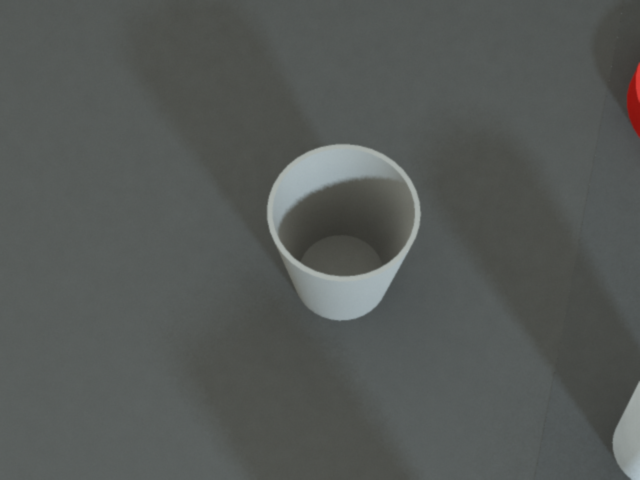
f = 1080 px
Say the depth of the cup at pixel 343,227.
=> Somewhere near 70.9 cm.
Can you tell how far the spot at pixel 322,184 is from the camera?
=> I'd estimate 66.5 cm.
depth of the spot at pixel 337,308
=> Depth: 66.5 cm.
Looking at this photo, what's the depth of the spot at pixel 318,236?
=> 71.0 cm from the camera.
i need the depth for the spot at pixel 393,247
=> I'd estimate 67.7 cm.
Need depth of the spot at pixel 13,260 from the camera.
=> It's roughly 71.3 cm from the lens.
